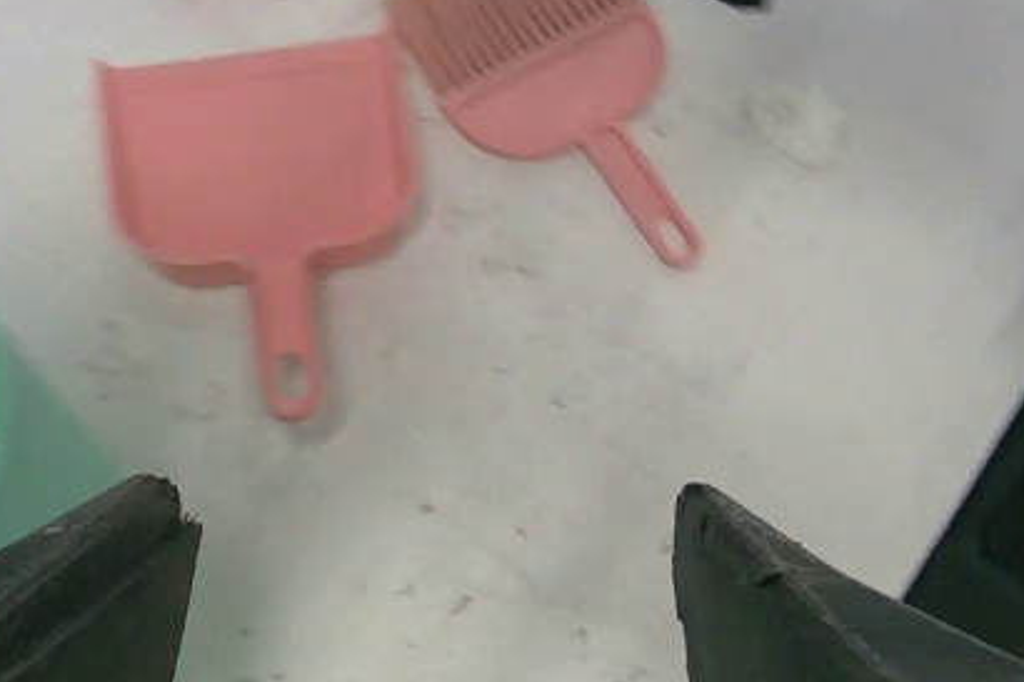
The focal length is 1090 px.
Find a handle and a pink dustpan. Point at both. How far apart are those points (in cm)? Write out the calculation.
Handle: pixel (618, 158), depth ≈ 53.2 cm
Pink dustpan: pixel (258, 138), depth ≈ 52.3 cm
Gap across the image ≈ 17.5 cm
Depth gap = 53.2 - 52.3 = 0.9 cm
Distance = √(gap across the image² + depth gap²) = √(17.5² + 0.9²) = 17.5 cm
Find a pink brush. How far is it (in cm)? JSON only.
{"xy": [530, 33], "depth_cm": 54.4}
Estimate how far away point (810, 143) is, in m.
0.538
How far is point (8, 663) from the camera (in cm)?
9.3
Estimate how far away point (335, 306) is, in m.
0.504
